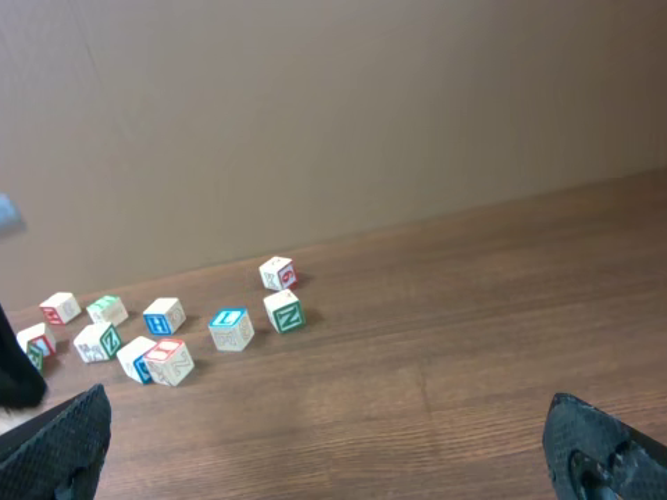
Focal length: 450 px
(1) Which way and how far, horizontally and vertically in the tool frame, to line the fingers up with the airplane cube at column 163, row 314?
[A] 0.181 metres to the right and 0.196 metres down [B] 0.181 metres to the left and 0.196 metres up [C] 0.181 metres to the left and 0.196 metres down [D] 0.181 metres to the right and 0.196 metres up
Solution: [C]
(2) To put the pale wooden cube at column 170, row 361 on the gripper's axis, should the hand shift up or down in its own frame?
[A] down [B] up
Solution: [A]
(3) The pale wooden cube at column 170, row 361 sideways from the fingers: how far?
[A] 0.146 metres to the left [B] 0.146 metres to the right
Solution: [A]
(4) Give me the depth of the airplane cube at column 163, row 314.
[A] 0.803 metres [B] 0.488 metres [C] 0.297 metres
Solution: [B]
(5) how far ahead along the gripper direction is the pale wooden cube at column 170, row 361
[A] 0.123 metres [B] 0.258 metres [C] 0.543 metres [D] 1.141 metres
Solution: [B]
